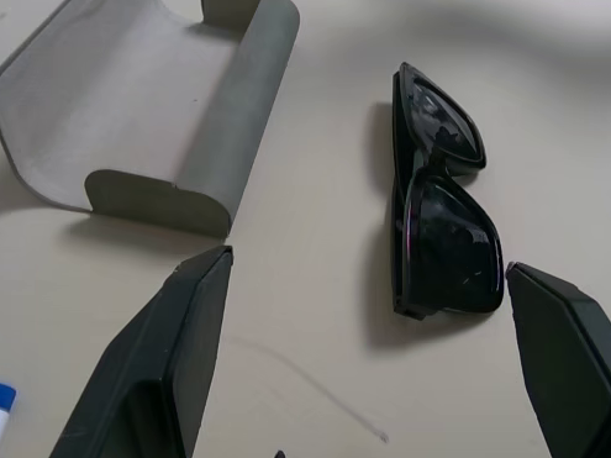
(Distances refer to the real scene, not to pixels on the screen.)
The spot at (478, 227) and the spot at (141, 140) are 16 cm apart.
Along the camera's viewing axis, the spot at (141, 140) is 23 cm out.
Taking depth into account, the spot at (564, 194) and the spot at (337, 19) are 18 cm apart.
